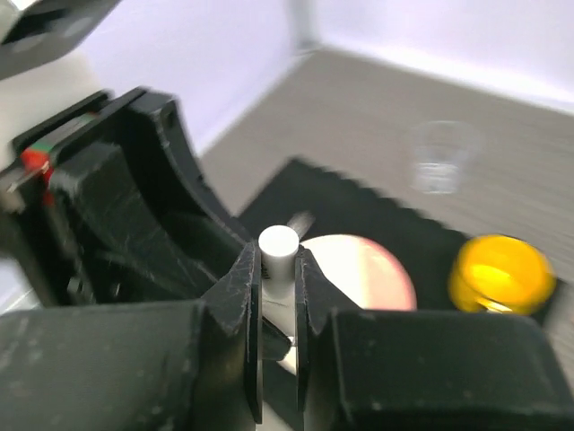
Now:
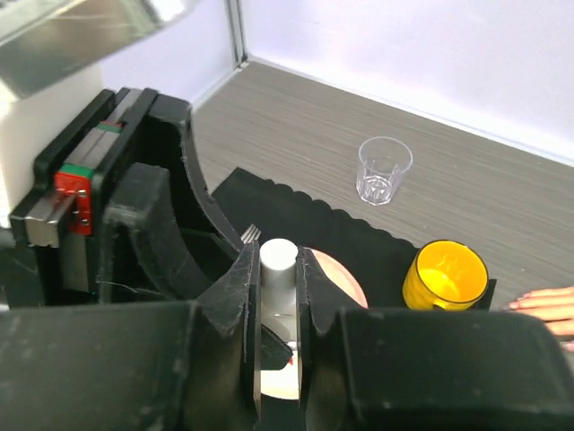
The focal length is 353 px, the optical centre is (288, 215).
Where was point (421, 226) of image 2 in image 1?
[485, 217]
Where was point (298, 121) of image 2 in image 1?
[360, 107]
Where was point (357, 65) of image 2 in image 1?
[427, 44]
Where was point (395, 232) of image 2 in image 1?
[452, 222]
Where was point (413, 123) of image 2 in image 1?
[489, 104]
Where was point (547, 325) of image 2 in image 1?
on the gripper
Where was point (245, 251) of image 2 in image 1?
on the gripper
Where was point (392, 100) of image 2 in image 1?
[466, 79]
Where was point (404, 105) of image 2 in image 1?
[481, 84]
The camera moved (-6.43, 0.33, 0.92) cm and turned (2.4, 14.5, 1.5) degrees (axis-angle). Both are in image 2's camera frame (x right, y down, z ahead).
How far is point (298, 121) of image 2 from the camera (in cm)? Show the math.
Same point in image 1: (360, 107)
Lens distortion: small
Without the rotation = (360, 107) rotated by (-2.4, -14.5, -1.5) degrees = (267, 124)
Shift in x = 267 - 298 = -31 px
Pixels from centre = 267 - 288 = -21 px
Depth = (focal length * move right - pixels from centre * move ahead) / shift = (353 * (-6.43) - (-21) * 0.92) / (-31) = (-2269.79 - (-19.32)) / (-31) = -2250.47 / (-31) = 72.6 cm
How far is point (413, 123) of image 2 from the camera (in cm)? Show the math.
Same point in image 1: (489, 104)
Lens distortion: small
Without the rotation = (489, 104) rotated by (-2.4, -14.5, -1.5) degrees = (380, 127)
Shift in x = 380 - 413 = -33 px
Pixels from centre = 380 - 288 = 92 px
Depth = (focal length * move right - pixels from centre * move ahead) / shift = (353 * (-6.43) - 92 * 0.92) / (-33) = (-2269.79 - 84.64) / (-33) = -2354.43 / (-33) = 71.3 cm
